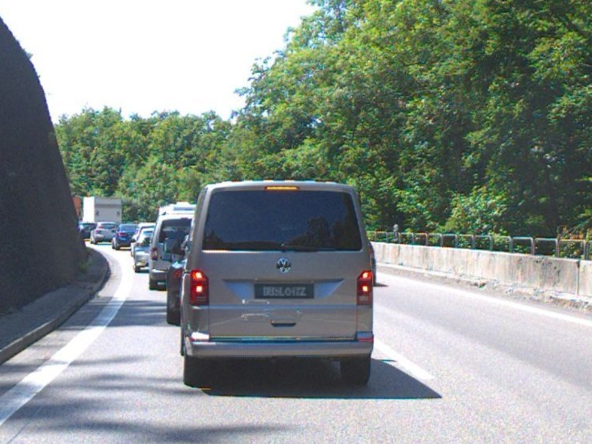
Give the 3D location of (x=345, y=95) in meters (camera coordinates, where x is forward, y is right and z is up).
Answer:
(67.74, 2.53, 6.25)

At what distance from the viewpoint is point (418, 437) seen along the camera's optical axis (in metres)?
9.59

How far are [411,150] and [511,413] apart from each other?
170ft

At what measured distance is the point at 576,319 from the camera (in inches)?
867

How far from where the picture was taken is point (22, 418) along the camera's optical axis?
10.2m

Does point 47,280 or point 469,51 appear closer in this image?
point 47,280

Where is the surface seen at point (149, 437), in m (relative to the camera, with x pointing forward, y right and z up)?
(9.38, -1.06, -1.49)

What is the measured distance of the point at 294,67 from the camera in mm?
79341

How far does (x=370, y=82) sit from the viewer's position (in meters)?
66.8

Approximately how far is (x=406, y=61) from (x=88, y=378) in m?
57.2

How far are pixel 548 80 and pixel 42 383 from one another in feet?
106

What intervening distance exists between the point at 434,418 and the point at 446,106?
46.4m

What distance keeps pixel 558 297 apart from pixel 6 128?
12027 millimetres

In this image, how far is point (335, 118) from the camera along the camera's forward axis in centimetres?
7711

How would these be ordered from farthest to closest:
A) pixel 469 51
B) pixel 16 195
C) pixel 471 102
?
1. pixel 471 102
2. pixel 469 51
3. pixel 16 195

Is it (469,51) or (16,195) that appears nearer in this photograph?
(16,195)

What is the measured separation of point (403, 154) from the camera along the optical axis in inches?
2449

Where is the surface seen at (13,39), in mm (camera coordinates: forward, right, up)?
(36030, -7873, 4822)

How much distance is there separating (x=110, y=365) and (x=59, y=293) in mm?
12434

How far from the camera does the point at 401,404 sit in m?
11.4

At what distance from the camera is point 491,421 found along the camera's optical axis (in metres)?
10.6

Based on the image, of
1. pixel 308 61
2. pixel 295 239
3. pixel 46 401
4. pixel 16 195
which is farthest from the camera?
pixel 308 61

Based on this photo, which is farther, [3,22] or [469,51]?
[469,51]
